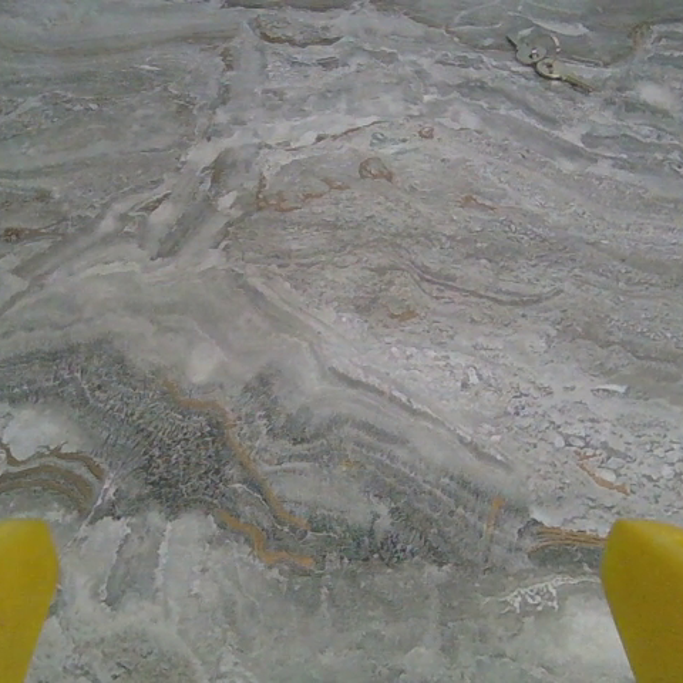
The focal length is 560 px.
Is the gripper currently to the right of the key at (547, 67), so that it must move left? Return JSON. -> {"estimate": false}
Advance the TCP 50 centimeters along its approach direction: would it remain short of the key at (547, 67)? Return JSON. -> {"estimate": false}
